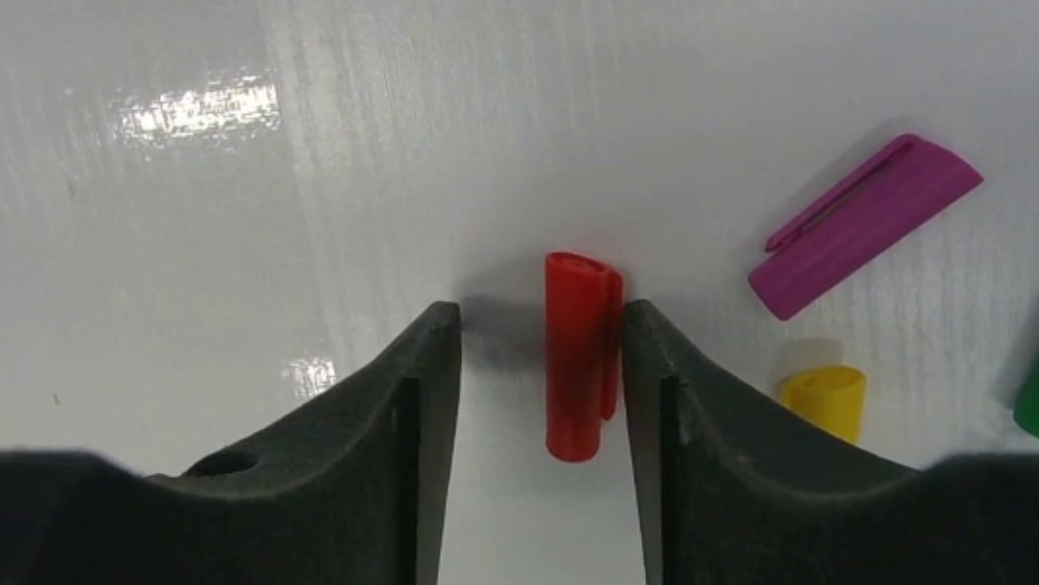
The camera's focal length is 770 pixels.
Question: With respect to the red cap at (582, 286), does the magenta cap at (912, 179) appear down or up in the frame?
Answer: up

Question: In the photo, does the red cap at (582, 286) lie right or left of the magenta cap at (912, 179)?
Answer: left

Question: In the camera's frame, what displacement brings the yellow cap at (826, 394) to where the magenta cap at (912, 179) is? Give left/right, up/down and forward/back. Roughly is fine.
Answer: right 1 cm, up 4 cm, back 1 cm

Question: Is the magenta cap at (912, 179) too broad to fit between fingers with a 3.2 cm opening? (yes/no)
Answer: no

